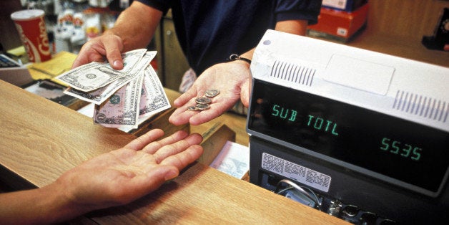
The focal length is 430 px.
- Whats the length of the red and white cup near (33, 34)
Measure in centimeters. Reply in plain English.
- around 14.5 cm
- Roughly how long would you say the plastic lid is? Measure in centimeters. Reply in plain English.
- close to 9.0 cm
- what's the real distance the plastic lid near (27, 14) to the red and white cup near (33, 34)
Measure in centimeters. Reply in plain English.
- About 5.2 cm apart.
